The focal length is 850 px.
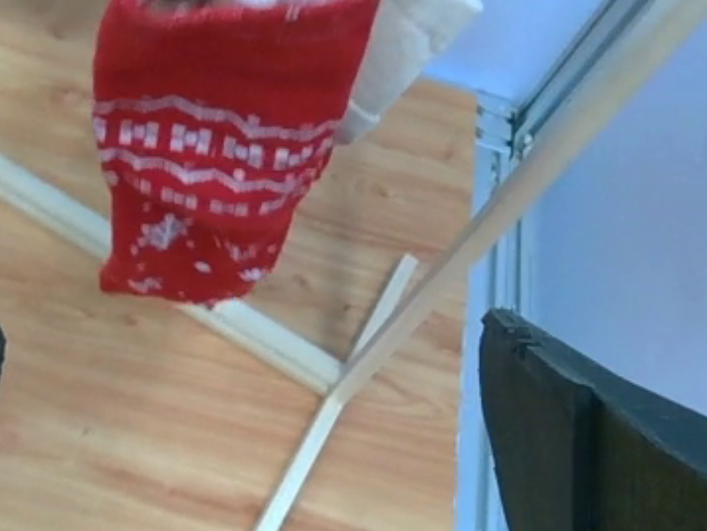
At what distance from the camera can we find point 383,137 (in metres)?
0.780

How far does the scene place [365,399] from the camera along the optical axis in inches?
25.59

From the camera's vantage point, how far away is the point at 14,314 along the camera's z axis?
1.922ft

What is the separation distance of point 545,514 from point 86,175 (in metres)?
0.598

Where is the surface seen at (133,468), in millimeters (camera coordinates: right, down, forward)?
(-148, 136, 566)

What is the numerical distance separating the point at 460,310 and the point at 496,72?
0.267 metres

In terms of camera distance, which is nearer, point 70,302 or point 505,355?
point 505,355

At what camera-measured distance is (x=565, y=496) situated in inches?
4.32

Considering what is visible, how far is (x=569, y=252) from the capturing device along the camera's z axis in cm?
76.4

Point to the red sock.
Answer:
[226,137]

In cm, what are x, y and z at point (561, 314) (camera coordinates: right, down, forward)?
(17.5, 4.0, 74.9)

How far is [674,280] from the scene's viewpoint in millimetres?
608

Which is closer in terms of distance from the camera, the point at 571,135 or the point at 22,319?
the point at 571,135

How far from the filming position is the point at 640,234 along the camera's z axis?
26.12 inches

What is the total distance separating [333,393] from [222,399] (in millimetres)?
80

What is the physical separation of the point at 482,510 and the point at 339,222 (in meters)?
0.251

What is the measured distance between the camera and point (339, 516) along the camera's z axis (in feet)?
1.969
